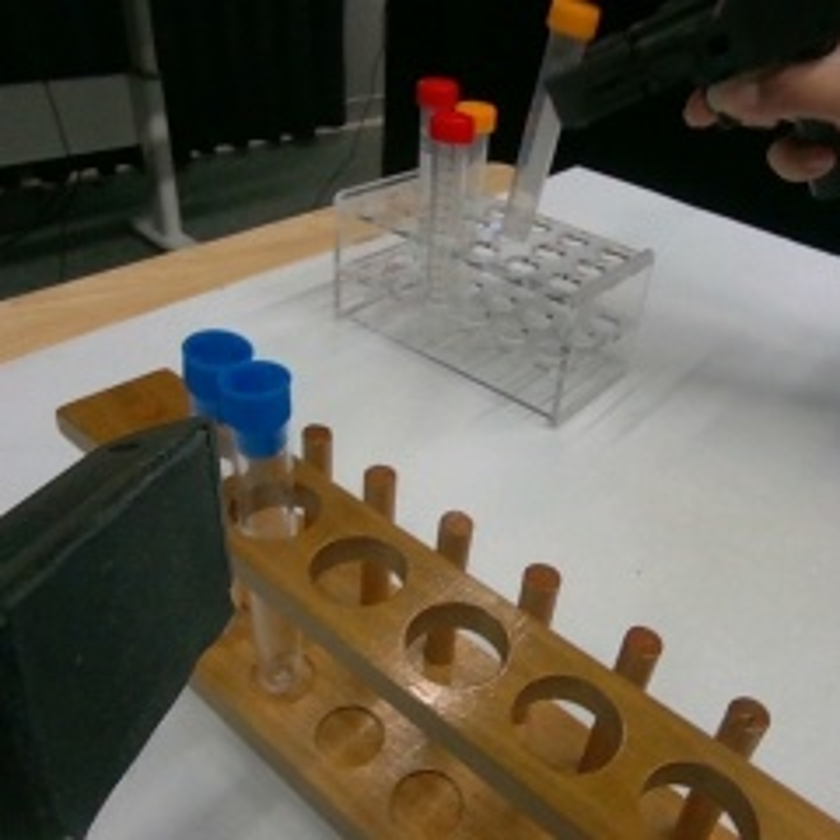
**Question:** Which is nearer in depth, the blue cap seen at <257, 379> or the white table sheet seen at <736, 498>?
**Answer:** blue cap

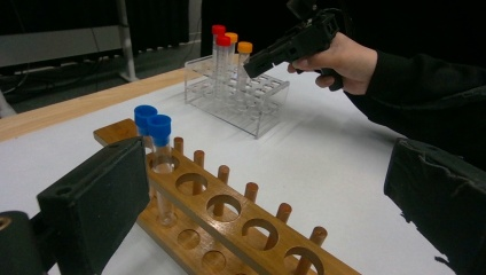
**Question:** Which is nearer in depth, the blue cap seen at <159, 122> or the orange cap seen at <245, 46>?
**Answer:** blue cap

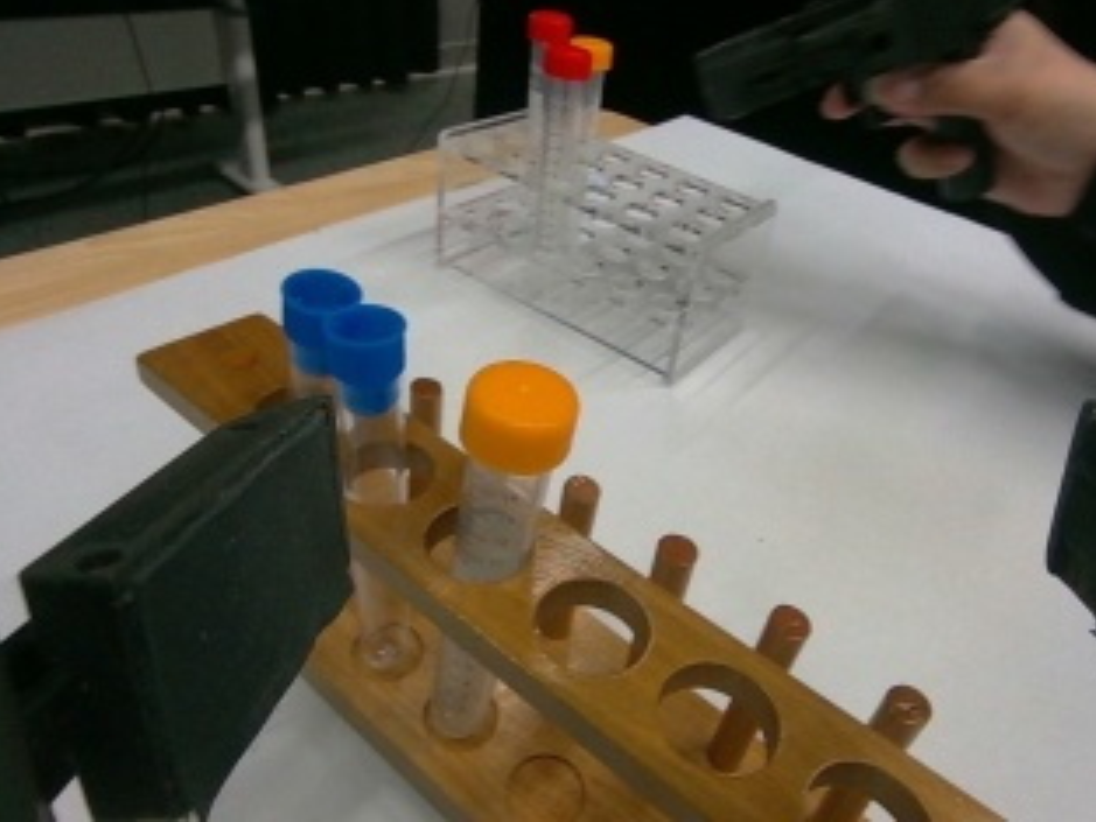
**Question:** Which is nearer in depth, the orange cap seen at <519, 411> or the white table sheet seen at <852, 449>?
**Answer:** orange cap

